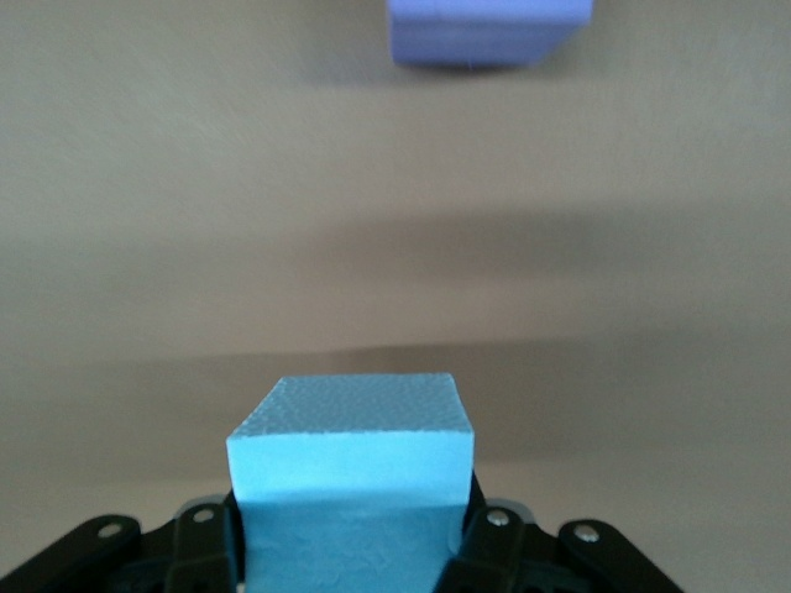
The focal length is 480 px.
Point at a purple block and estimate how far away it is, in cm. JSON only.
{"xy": [488, 30], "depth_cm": 15.2}
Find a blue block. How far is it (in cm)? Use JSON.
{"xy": [352, 475], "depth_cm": 11.4}
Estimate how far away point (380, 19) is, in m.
0.192
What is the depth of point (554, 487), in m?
0.246
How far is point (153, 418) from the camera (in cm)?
23.1
